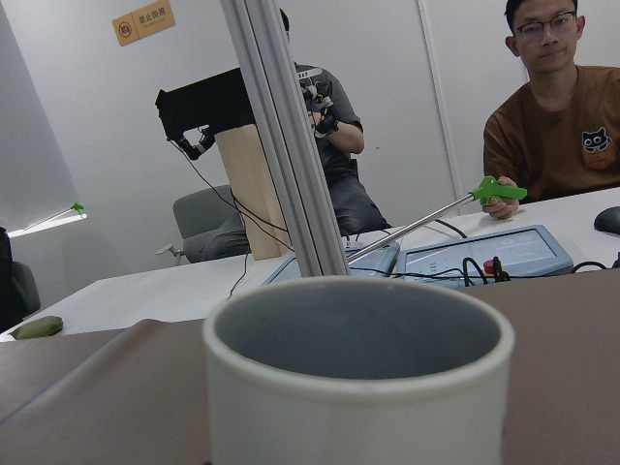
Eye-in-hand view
How far is pixel 383,121 from me, looking through this camera?
Options: 240.6 cm | 510.5 cm | 350.4 cm
240.6 cm
What's the camera's distance to pixel 537,21?
Options: 230.3 cm | 119.7 cm
119.7 cm
camera to pixel 323,208 distance pls
Options: 57.9 cm | 6.9 cm | 28.4 cm | 14.0 cm
57.9 cm
